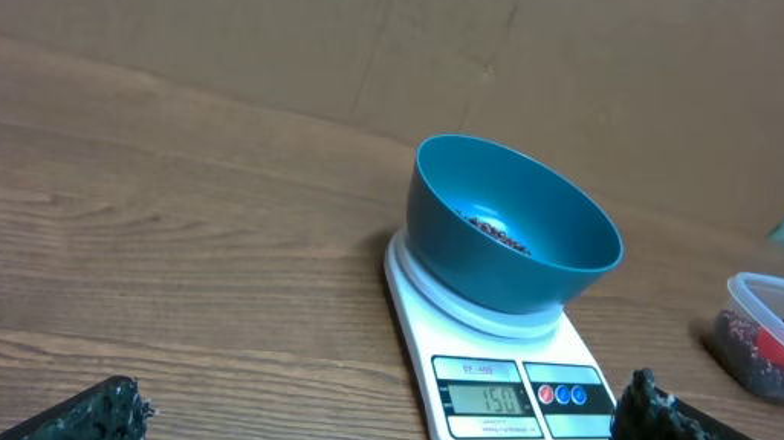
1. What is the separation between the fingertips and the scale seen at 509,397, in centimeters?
25.2 centimetres
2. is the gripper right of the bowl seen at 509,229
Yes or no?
no
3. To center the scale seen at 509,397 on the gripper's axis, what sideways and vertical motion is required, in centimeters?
right: 8.0 centimetres, down: 16.7 centimetres
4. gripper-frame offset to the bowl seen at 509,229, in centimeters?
right: 11.0 centimetres, down: 12.5 centimetres, forward: 33.4 centimetres
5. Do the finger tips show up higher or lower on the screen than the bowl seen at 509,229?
lower
